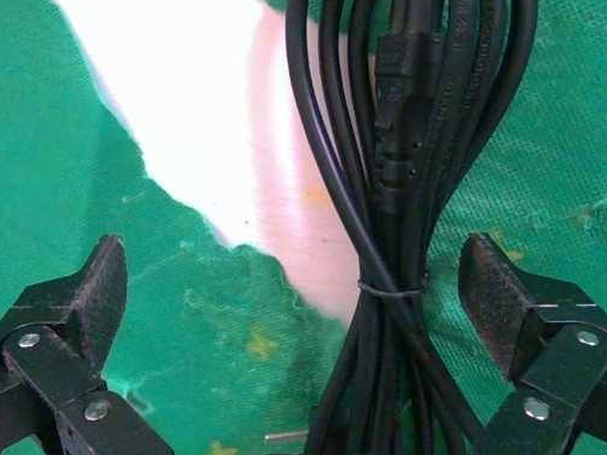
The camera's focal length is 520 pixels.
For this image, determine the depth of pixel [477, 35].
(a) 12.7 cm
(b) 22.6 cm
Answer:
a
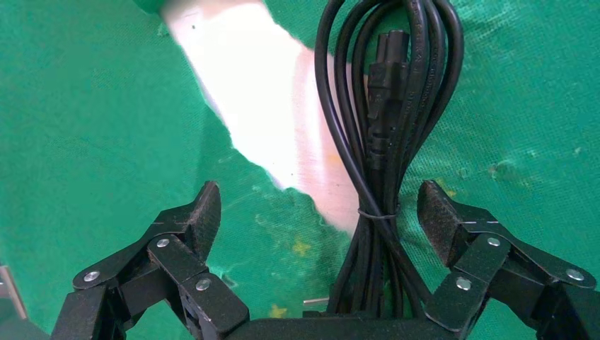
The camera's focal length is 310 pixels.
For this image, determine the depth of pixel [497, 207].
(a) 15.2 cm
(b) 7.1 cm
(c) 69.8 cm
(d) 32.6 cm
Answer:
a
